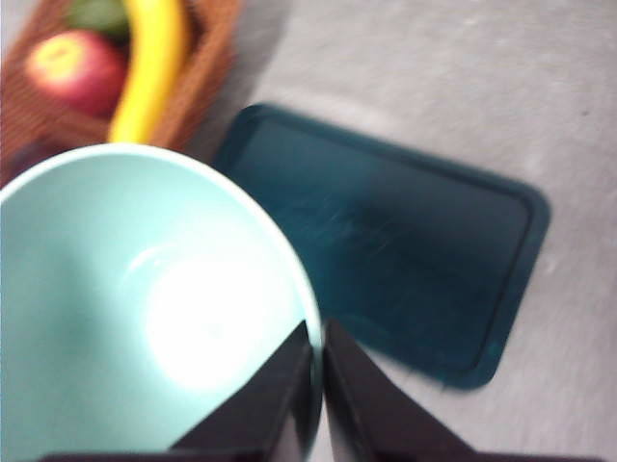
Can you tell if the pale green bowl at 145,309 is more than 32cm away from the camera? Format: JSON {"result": false}
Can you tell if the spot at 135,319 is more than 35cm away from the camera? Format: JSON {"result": false}
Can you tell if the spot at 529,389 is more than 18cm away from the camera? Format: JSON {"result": true}
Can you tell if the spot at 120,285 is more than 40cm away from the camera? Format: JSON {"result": false}
